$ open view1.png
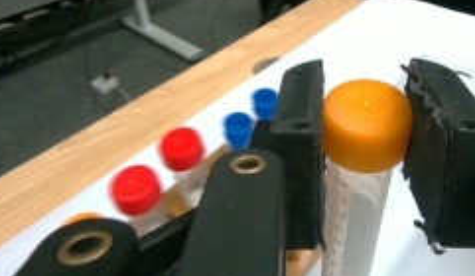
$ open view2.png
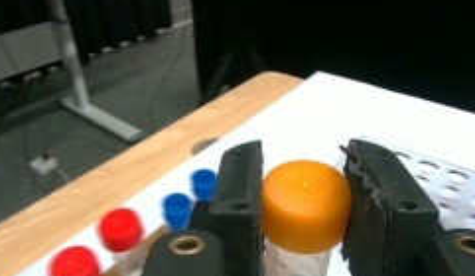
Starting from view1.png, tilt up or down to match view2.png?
Up

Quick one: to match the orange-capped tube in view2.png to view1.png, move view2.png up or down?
Up

